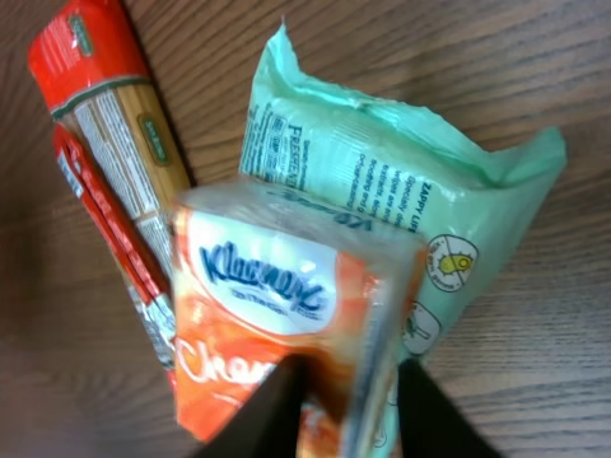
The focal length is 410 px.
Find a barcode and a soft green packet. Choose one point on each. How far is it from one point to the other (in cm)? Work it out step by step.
Barcode: pixel (71, 180), depth ≈ 26.2 cm
Soft green packet: pixel (354, 146), depth ≈ 8.9 cm
Difference across the image ≈ 18.0 cm
Depth difference = 26.2 - 8.9 = 17.3 cm
Straight-line distance = √(difference across the image² + depth difference²) = √(18.0² + 17.3²) = 25.0 cm
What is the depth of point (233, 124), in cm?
24.2
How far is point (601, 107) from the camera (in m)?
0.16
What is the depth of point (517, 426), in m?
0.21
